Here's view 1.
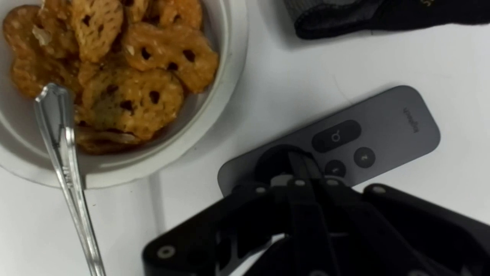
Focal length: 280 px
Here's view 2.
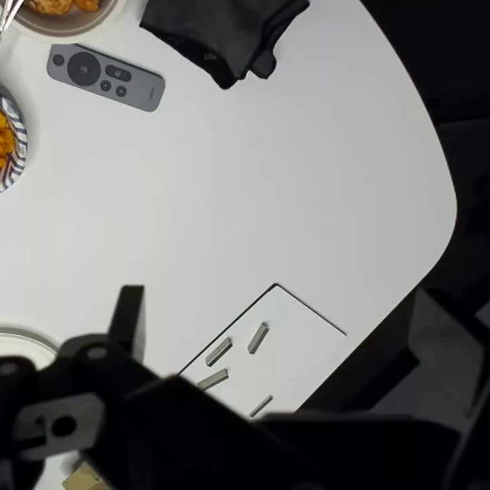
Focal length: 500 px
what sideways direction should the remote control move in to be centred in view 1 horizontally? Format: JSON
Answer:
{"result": "left"}
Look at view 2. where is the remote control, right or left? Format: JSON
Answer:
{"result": "left"}
